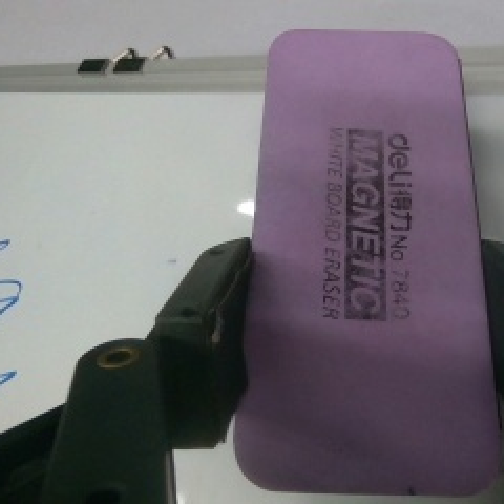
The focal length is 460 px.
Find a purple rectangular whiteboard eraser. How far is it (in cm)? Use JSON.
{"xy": [366, 416], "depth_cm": 8.1}
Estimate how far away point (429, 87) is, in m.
0.101
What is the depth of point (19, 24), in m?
0.297
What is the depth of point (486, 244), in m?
0.091
